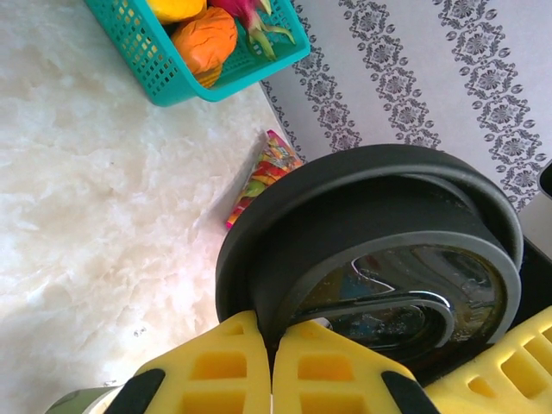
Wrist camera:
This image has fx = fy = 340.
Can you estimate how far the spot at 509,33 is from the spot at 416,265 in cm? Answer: ~60.0 cm
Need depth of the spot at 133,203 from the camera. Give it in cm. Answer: Close to 39.0 cm.
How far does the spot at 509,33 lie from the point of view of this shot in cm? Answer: 50.3 cm, roughly.
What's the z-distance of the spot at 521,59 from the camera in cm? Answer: I'd say 50.8 cm.
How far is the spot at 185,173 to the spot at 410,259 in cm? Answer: About 41.3 cm apart.
